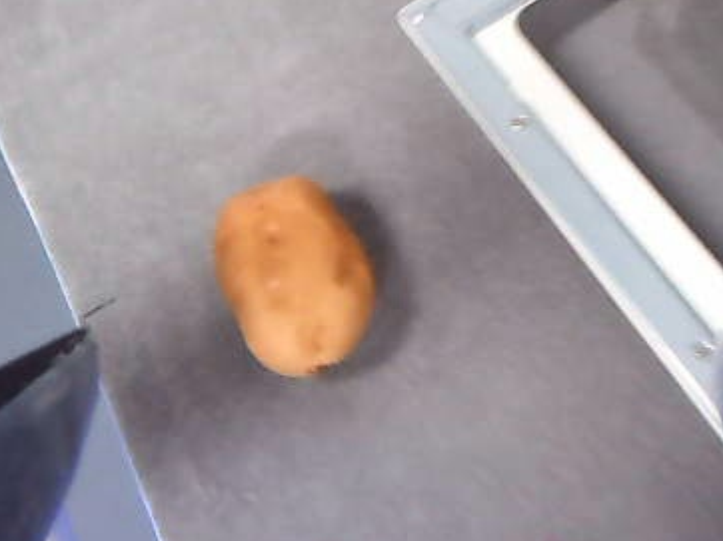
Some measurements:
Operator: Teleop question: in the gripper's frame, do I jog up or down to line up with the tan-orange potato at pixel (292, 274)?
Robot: Down.
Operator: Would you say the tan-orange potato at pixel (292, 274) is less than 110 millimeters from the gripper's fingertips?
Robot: No.
